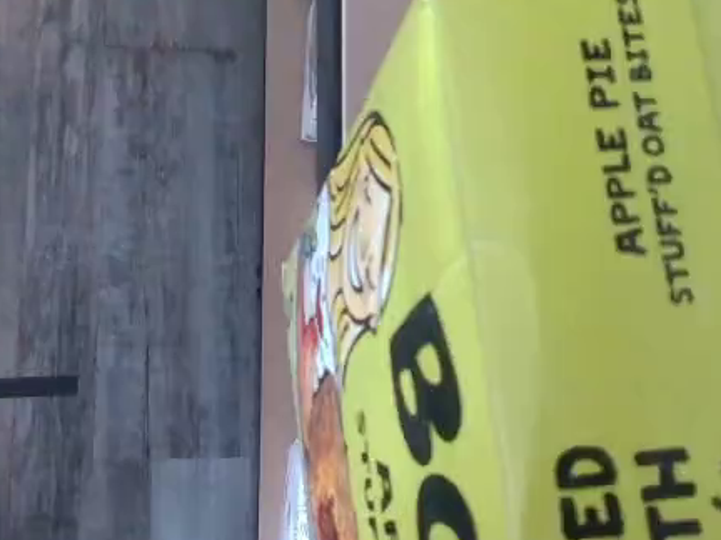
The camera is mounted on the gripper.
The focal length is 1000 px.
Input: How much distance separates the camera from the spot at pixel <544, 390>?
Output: Roughly 4.6 inches.
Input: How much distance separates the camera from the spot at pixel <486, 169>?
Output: Roughly 4.9 inches.
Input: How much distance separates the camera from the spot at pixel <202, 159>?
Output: Roughly 41.2 inches.
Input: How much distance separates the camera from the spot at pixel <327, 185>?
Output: Roughly 8.0 inches.
